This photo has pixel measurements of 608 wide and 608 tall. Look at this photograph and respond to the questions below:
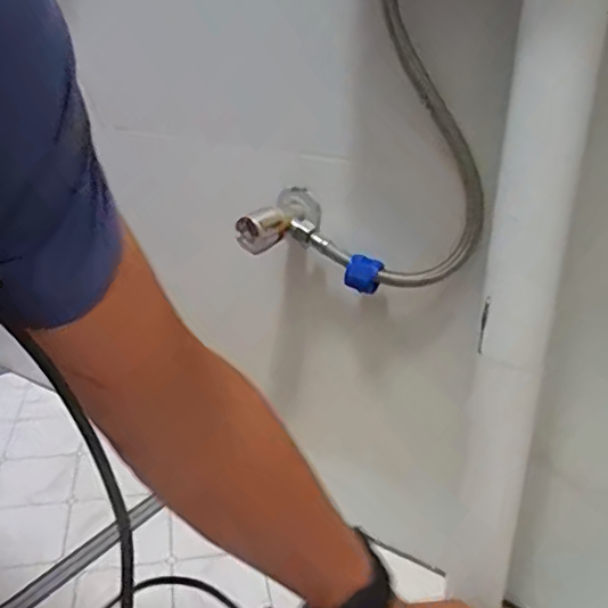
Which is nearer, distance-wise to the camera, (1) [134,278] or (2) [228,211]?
(1) [134,278]

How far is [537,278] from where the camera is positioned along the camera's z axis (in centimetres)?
41.4

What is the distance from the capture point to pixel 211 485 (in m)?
0.365

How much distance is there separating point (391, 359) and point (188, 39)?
410mm

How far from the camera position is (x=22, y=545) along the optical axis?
0.626m

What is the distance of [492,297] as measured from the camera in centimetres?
43.8

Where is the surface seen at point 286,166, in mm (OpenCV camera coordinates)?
(-19, -149, 696)

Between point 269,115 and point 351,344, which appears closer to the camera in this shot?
point 351,344

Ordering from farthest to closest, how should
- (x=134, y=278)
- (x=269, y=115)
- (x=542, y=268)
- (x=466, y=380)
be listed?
(x=269, y=115), (x=466, y=380), (x=542, y=268), (x=134, y=278)

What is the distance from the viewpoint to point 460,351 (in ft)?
1.700

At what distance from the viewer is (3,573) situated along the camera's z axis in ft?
1.990

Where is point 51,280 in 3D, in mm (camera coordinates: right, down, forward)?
(-98, -9, 249)

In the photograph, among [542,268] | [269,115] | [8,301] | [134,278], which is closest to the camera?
[8,301]

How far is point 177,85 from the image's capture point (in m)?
0.720

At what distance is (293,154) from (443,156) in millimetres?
232

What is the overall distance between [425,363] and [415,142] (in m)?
0.185

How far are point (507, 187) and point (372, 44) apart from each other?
0.494 feet

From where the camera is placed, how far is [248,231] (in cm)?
54.4

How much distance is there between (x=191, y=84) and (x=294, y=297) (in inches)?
10.92

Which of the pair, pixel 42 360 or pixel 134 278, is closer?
pixel 42 360

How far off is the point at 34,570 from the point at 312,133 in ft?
1.674

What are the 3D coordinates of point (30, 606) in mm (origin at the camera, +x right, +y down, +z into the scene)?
(-246, 271, 573)

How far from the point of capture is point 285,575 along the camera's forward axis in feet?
1.298
